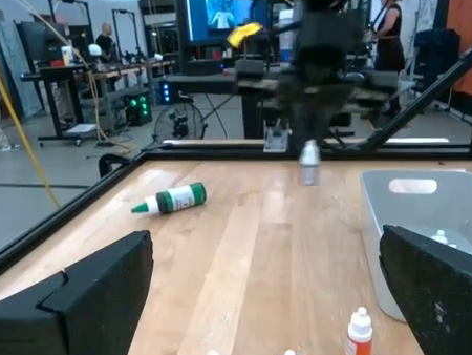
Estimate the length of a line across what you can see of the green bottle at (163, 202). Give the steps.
Physical size ≈ 12.1 cm
Endpoints: (131, 211), (205, 191)
Size in the image = √((205 - 131)² + (211 - 191)²) = 77 px
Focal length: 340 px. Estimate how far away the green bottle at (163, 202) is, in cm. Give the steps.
Depth = focal length × physical size / size in the image = 340 × 12.1 / 77 = 53.4 cm
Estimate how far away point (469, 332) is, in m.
0.07
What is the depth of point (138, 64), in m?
4.19
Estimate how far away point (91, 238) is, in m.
0.48
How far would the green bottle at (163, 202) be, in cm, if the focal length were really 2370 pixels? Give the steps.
Depth = focal length × physical size / size in the image = 2370 × 12.1 / 77 = 372.4 cm
